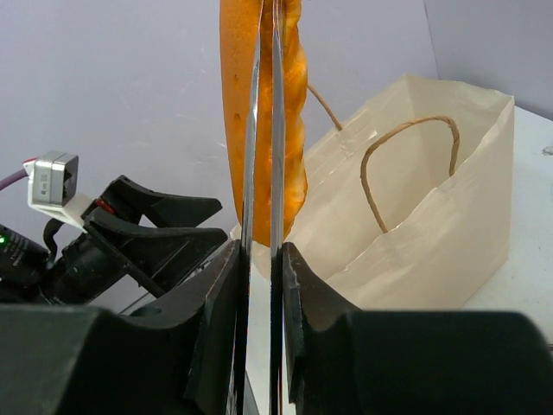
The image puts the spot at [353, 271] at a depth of 27.7 centimetres.
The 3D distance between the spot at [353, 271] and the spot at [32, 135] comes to 57.2 centimetres.
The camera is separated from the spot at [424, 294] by 37.2 centimetres.
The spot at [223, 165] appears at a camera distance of 71.4 centimetres.
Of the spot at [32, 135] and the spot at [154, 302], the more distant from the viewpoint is the spot at [32, 135].
